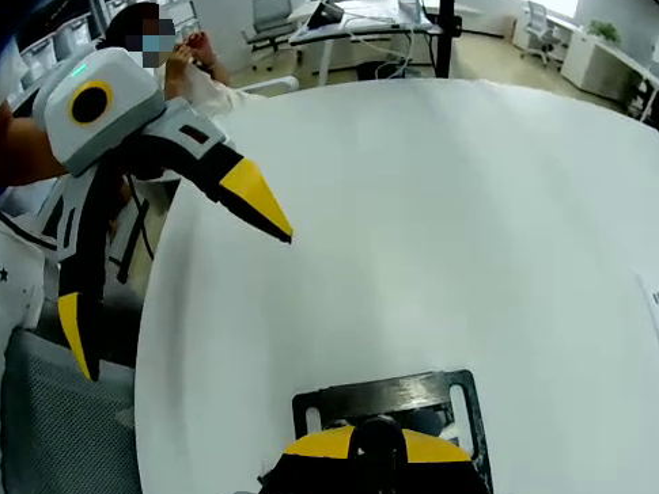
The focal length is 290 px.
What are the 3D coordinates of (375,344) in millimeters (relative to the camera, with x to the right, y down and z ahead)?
(36, 76, 214)

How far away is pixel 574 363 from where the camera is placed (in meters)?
0.167

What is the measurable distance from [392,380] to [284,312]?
0.118 m

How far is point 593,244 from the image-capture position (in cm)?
22.5

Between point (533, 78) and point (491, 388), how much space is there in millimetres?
3321

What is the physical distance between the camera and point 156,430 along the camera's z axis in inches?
7.79

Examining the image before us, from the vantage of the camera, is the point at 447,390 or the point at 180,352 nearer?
the point at 447,390

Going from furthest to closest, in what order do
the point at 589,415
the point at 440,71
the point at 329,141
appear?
the point at 440,71
the point at 329,141
the point at 589,415

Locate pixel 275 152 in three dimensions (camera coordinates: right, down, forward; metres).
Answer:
(-0.077, -0.131, 0.381)

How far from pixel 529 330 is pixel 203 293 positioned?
1.011ft

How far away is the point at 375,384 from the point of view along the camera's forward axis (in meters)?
0.158

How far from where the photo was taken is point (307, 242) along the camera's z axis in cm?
28.2

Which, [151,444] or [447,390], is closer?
[447,390]

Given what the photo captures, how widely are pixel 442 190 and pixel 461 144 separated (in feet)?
0.331

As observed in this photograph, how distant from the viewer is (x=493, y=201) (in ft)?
0.905

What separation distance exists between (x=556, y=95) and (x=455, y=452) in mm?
712

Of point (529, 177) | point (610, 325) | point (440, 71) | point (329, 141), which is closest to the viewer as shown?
point (610, 325)

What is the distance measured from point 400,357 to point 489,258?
0.127m

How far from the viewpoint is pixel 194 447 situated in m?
0.186

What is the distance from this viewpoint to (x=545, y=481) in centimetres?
11.8

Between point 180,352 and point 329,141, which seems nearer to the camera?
point 180,352

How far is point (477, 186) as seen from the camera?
0.291m

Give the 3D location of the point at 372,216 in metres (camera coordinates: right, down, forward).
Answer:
(0.043, -0.031, 0.287)
